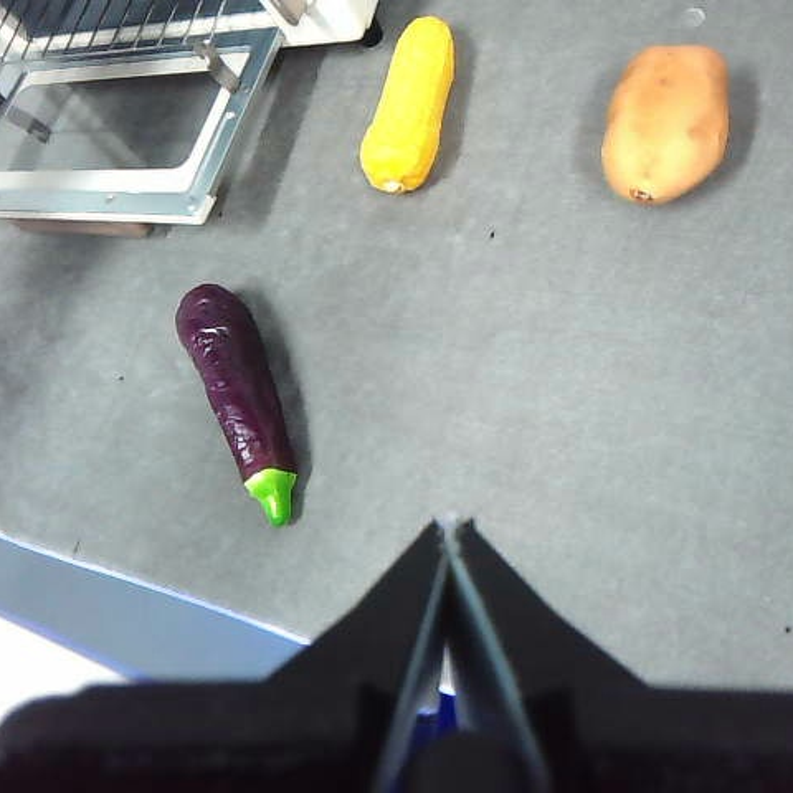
To be level with the yellow corn cob at pixel (400, 144), the gripper must still advance 14.5 inches.
